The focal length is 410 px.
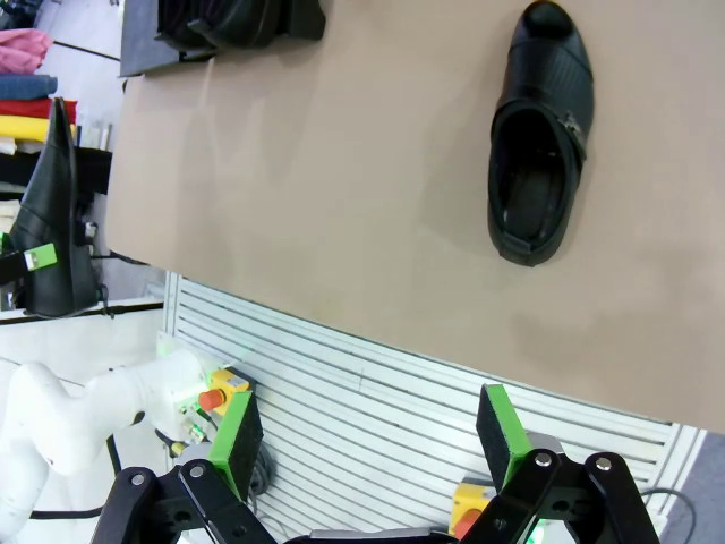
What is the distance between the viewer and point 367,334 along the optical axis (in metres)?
0.477

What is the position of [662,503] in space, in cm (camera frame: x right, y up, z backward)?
(43.2, -32.0, -41.5)

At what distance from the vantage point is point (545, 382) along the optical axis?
383mm

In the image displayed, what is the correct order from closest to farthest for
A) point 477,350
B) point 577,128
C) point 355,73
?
point 577,128 < point 477,350 < point 355,73

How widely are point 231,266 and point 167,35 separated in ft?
1.103

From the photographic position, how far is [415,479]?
0.608 metres

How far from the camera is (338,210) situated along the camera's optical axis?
485 mm

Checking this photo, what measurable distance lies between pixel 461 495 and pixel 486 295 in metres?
0.308

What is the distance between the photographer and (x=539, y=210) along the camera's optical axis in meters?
0.354

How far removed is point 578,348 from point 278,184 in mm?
411

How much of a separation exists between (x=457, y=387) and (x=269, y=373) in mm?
354

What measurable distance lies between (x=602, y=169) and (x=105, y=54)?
131.94 inches

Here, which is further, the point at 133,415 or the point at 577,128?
the point at 133,415

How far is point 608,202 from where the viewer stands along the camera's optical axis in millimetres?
341

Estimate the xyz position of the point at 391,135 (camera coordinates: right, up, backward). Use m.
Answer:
(0.033, 0.165, -0.446)

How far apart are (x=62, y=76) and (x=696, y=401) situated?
176.52 inches

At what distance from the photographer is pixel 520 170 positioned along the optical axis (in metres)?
0.358

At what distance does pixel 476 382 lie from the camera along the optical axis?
1.818ft

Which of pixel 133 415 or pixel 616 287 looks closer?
pixel 616 287

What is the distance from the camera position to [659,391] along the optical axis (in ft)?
1.063

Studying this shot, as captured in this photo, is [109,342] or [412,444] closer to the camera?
[412,444]

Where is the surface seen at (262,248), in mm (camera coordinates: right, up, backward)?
(-134, 44, -545)

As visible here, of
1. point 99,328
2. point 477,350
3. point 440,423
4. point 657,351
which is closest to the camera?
point 657,351
